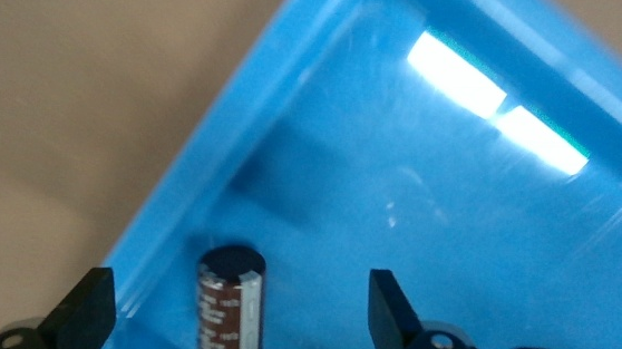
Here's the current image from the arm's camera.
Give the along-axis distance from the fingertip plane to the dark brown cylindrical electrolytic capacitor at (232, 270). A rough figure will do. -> The fingertips would draw even with the dark brown cylindrical electrolytic capacitor at (232, 270) after a forward move of 0.01 m.
